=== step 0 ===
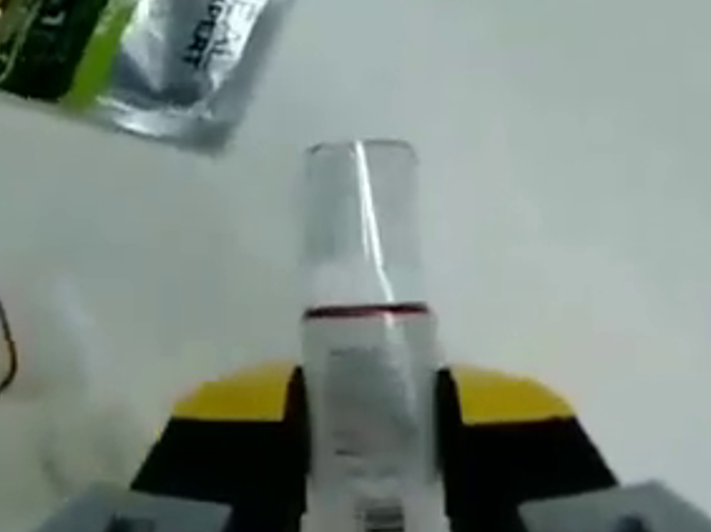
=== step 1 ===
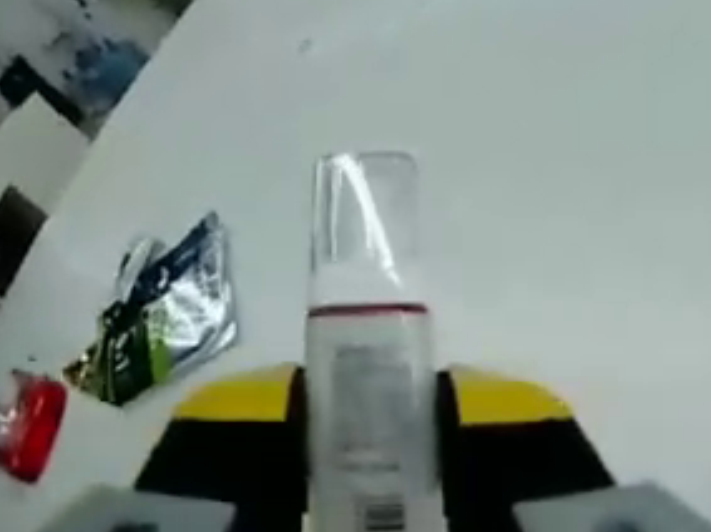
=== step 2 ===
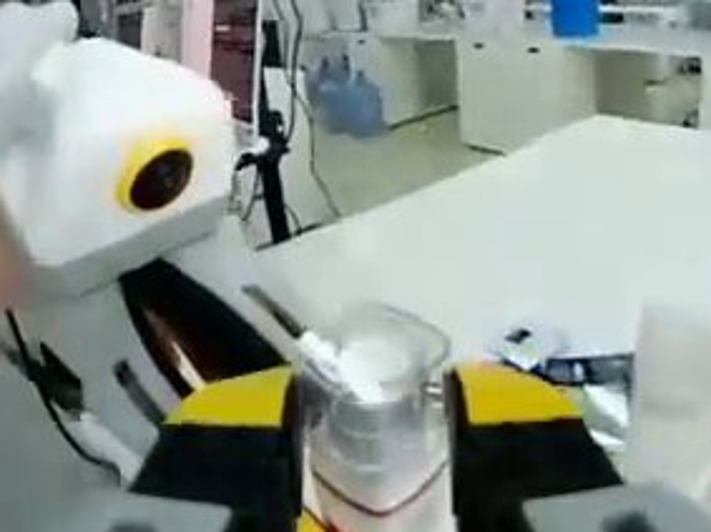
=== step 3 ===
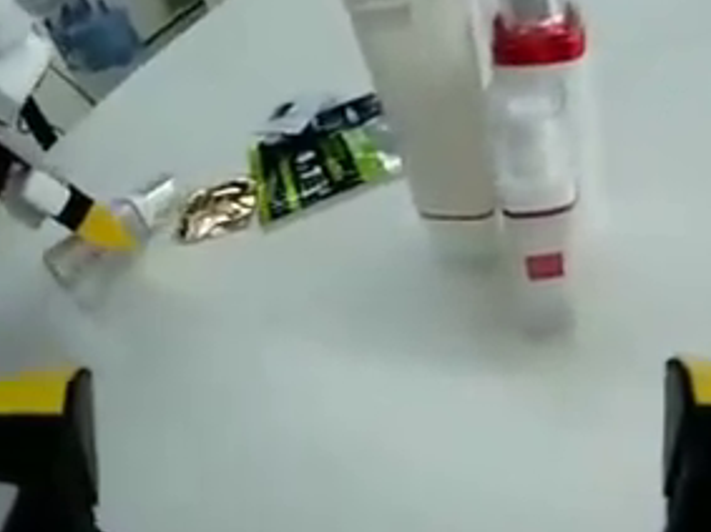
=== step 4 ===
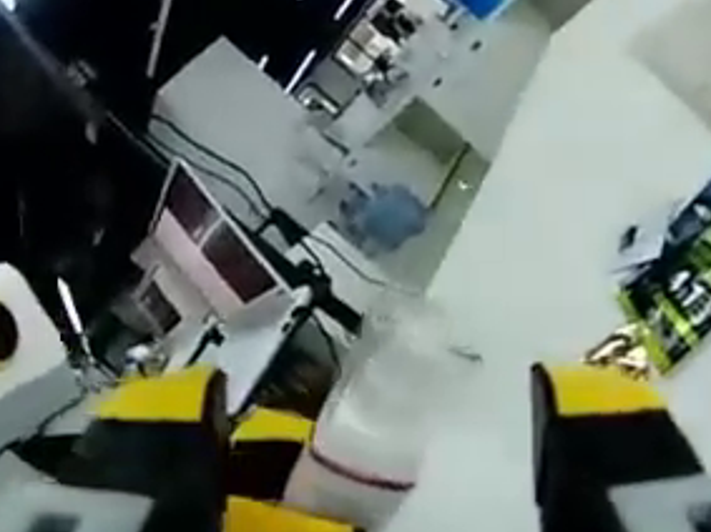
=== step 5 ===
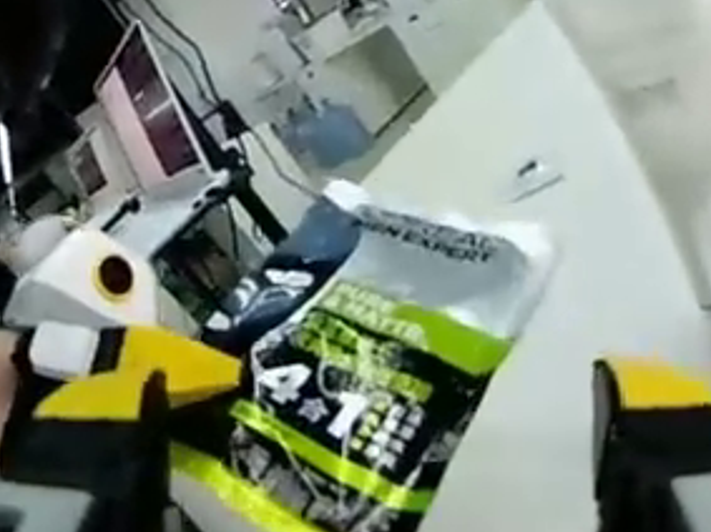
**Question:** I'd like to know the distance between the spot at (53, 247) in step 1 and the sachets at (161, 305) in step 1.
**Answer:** Approx. 0.344 m.

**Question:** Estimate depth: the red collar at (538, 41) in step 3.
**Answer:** Approx. 0.170 m.

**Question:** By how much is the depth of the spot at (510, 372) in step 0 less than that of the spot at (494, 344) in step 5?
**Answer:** 0.022 m.

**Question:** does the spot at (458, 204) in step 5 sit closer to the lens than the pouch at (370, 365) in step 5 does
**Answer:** No.

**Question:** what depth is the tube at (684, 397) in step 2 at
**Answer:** Approx. 0.199 m.

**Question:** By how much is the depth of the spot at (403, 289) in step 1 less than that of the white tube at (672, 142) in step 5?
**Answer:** 0.039 m.

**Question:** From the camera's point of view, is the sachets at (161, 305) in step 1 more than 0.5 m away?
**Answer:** No.

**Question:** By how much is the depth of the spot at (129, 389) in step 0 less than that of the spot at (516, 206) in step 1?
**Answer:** 0.086 m.

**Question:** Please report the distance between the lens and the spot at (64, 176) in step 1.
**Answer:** Approx. 1.955 m.

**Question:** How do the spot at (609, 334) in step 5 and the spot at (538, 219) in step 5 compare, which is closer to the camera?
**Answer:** The spot at (609, 334) in step 5.

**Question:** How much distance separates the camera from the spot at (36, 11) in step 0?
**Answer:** Approx. 0.196 m.

